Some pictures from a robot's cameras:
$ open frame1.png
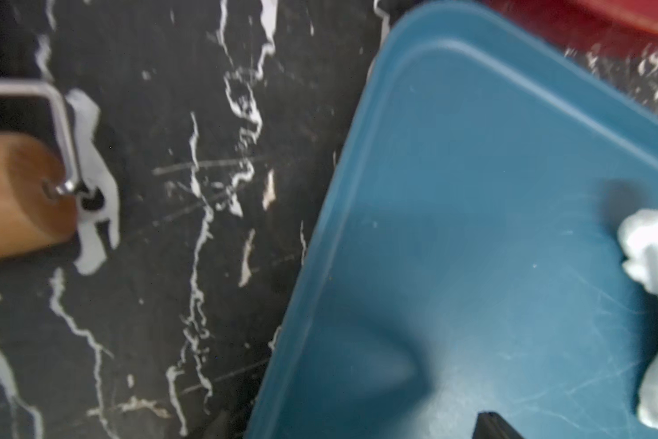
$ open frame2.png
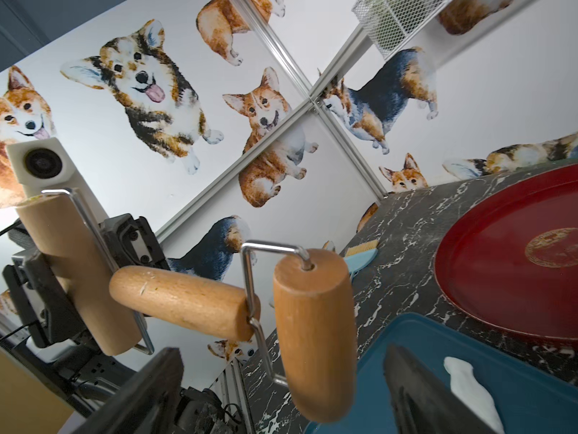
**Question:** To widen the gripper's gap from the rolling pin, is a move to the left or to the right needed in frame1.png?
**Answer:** right

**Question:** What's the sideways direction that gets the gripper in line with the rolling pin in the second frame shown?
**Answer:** left

